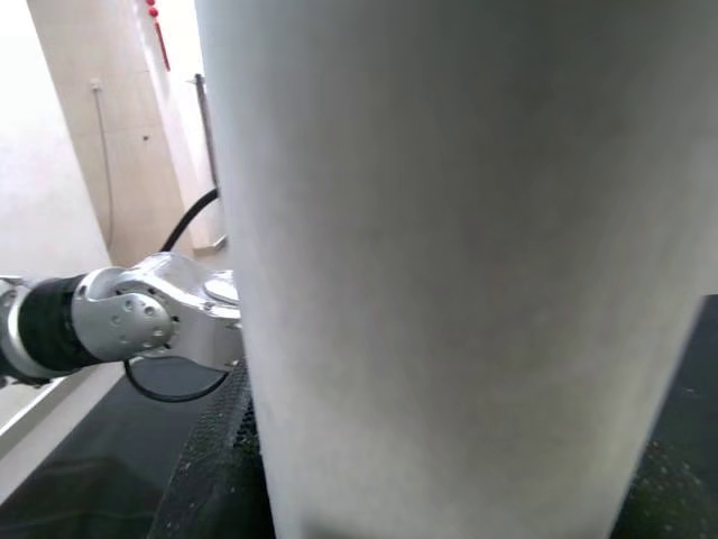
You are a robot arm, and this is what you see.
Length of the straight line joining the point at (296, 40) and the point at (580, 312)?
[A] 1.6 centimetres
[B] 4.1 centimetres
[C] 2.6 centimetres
B
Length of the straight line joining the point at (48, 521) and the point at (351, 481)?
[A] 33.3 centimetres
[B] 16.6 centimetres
A
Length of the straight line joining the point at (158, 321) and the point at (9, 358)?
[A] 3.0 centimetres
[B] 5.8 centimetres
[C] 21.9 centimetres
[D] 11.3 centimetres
D
